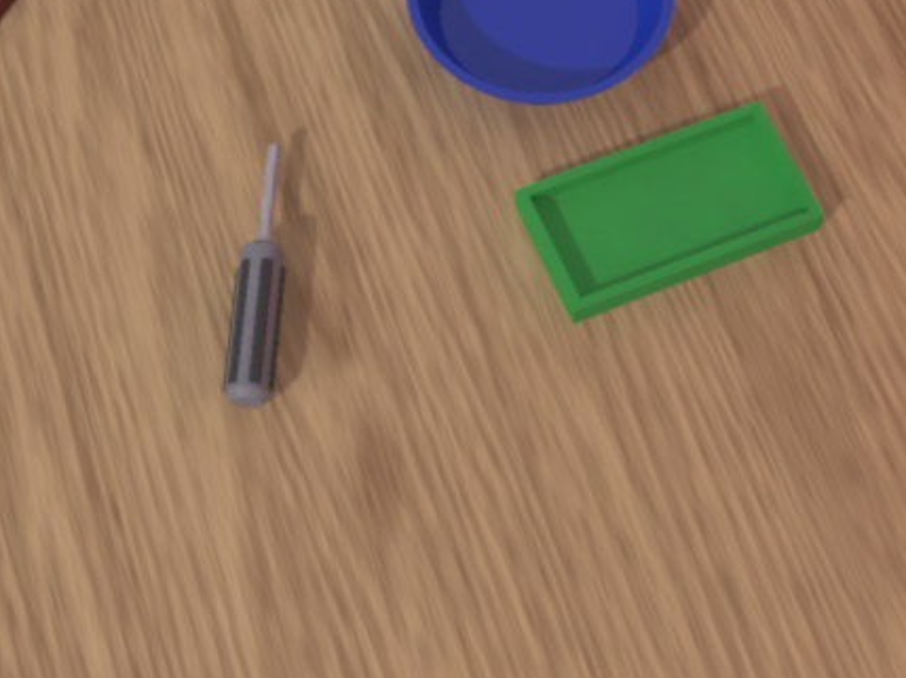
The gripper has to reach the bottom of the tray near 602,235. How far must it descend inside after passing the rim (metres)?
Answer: 0.008
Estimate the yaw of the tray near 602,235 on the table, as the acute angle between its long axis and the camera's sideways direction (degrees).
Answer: 22
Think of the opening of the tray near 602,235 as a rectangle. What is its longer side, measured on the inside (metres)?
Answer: 0.102
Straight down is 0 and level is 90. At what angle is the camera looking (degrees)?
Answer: 25
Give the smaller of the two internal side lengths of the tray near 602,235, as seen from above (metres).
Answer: 0.050
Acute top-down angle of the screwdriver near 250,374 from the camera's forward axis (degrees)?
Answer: 4
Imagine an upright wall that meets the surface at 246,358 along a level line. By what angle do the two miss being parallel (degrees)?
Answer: 83
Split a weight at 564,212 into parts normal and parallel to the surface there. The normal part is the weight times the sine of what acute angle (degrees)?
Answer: 90
